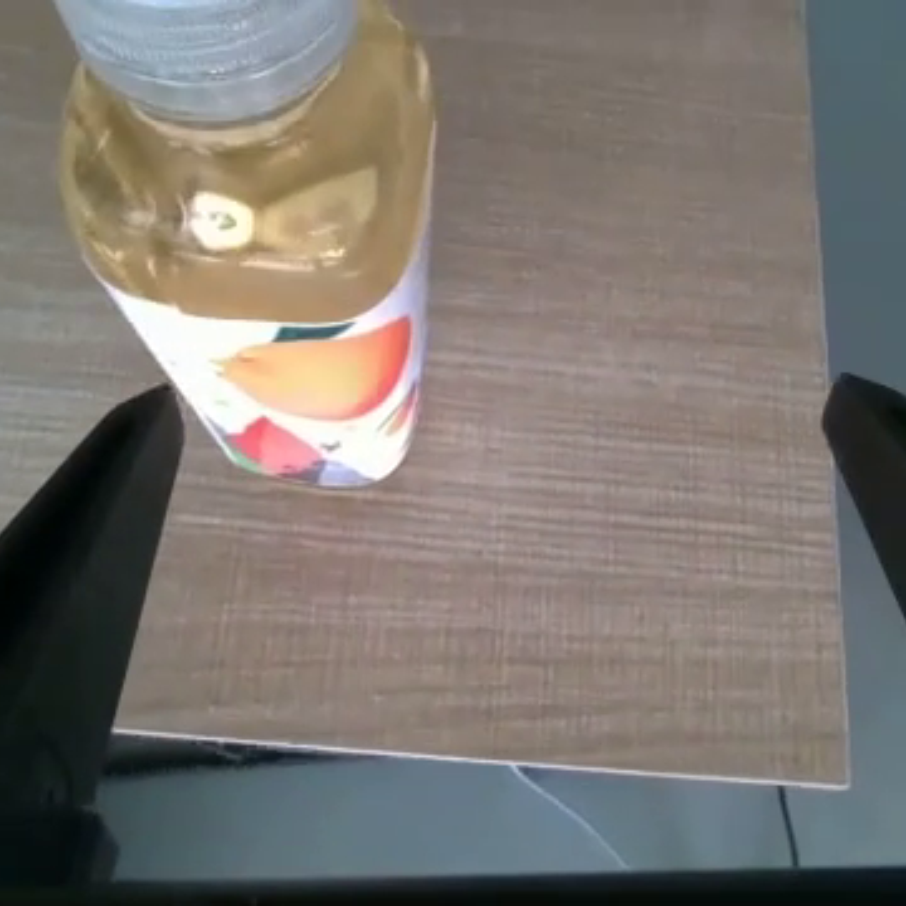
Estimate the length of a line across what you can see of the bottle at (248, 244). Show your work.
Actual size ≈ 5.6 cm
Opposite edges: (79, 244), (426, 244)
Size in pixels = 426 − 79 = 347 px
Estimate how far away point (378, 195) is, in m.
0.128
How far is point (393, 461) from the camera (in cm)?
23.8
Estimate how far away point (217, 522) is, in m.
0.243
